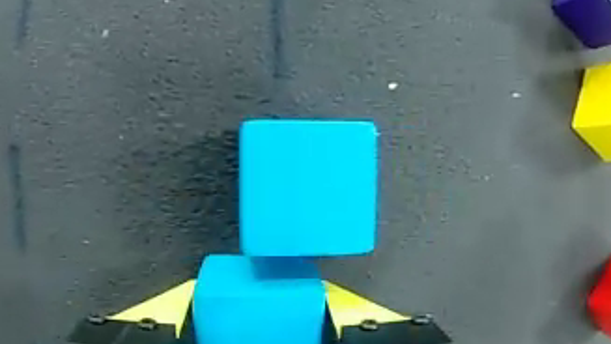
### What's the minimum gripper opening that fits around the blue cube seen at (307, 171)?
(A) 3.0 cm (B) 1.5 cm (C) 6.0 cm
(A)

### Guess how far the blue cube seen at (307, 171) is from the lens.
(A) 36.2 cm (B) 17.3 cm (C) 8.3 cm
(C)

